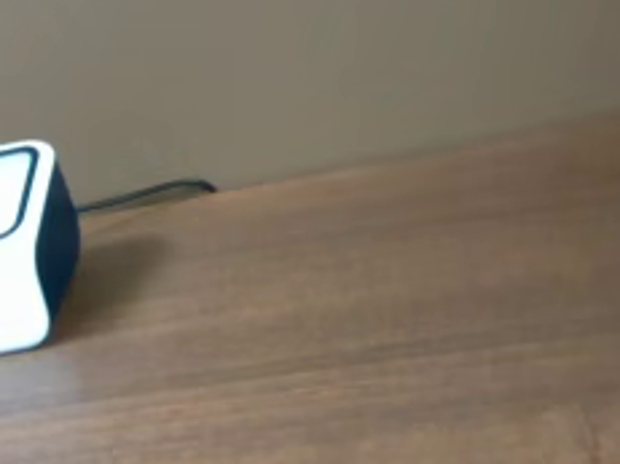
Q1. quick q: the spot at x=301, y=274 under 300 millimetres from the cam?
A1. no

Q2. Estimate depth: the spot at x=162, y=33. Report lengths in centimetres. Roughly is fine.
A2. 60 centimetres

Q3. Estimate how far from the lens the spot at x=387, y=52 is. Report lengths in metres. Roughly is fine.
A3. 0.60 metres

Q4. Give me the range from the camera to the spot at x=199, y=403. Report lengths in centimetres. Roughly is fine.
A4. 43 centimetres

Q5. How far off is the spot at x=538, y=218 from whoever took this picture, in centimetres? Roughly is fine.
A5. 51 centimetres

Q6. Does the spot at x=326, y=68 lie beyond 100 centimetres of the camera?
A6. no

